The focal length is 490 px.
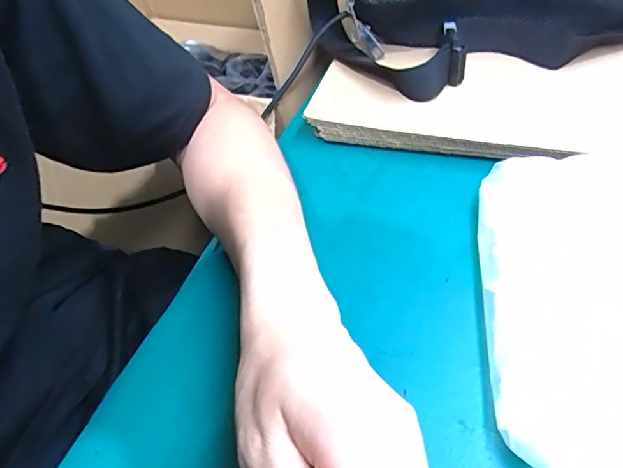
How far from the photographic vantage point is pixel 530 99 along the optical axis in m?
0.46

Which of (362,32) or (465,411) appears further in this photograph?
(362,32)

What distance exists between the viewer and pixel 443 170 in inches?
15.89

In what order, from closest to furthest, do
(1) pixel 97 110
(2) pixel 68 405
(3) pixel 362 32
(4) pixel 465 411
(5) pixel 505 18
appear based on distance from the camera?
(4) pixel 465 411
(1) pixel 97 110
(2) pixel 68 405
(5) pixel 505 18
(3) pixel 362 32

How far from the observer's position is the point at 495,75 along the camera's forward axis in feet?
1.53

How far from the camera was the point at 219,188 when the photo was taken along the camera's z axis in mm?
325

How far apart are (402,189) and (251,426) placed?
0.25 m

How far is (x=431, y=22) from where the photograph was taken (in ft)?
1.46

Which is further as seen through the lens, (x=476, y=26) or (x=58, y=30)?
(x=476, y=26)

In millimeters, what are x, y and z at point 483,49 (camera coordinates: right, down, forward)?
(168, -180, 456)

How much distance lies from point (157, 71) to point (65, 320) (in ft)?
0.67

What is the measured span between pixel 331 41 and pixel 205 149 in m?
0.20

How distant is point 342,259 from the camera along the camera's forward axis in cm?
36.5

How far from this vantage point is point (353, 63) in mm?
459

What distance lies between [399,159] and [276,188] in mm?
138

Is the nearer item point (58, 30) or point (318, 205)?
point (58, 30)

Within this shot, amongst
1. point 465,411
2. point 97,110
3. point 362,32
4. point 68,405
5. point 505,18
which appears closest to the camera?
point 465,411

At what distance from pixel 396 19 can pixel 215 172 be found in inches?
9.66

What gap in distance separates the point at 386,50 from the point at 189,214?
0.29 metres

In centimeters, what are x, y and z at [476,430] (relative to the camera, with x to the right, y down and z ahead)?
(9.4, 11.1, 27.1)

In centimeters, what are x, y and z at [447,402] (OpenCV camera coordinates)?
(8.1, 10.0, 28.5)

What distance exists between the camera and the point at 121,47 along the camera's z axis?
12.25 inches

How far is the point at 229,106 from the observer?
1.250 ft
